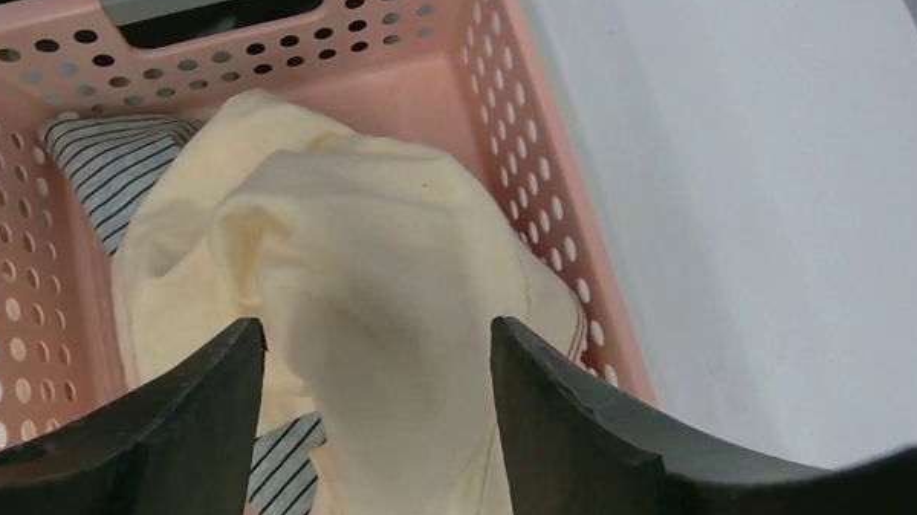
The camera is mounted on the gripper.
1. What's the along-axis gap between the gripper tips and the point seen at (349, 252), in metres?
0.029 m
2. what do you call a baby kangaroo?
a baby kangaroo is called a joey.
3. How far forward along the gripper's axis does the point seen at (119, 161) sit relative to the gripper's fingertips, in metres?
0.115 m
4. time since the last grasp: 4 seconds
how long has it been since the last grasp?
it's been 4 seconds since the last grasp.
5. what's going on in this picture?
a dark two-fingered gripper is over a pink plastic basket holding a cream cloth and some striped fabric.
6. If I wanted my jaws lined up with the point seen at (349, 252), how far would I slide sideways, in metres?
left: 0.007 m
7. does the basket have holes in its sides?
yes, it does
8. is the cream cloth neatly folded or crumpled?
crumpled
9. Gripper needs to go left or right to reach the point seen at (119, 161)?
left
